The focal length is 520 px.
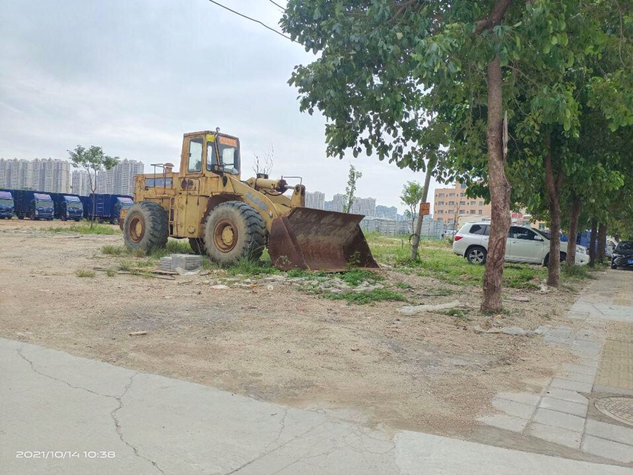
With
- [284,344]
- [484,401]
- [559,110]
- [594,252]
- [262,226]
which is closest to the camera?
[484,401]

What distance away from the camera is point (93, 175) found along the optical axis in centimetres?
3217

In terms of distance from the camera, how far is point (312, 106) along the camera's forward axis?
8.59 metres

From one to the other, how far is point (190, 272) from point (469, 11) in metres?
7.68

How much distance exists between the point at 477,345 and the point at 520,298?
502cm

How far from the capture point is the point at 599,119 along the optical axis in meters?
12.3

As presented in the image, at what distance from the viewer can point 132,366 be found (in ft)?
16.4

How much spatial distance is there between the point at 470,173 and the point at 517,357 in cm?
915

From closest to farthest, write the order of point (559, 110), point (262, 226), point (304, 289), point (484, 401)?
point (484, 401)
point (559, 110)
point (304, 289)
point (262, 226)

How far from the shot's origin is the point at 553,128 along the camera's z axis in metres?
12.3

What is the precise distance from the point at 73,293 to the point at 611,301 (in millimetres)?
11331

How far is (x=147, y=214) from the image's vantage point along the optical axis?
14332mm

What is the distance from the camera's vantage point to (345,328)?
6847 mm

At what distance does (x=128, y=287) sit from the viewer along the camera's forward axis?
31.0 feet

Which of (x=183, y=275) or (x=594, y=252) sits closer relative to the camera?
(x=183, y=275)

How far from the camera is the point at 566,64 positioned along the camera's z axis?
850 centimetres

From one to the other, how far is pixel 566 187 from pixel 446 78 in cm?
1117

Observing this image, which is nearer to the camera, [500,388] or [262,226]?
[500,388]

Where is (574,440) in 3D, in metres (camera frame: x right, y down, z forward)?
(1.87, 1.47, 3.79)

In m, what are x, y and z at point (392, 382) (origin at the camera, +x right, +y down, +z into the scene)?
(0.71, 1.36, 4.88)

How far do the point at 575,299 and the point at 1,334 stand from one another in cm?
1137

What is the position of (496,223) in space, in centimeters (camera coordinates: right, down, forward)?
(288, -23, 836)

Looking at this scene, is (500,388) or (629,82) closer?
(500,388)
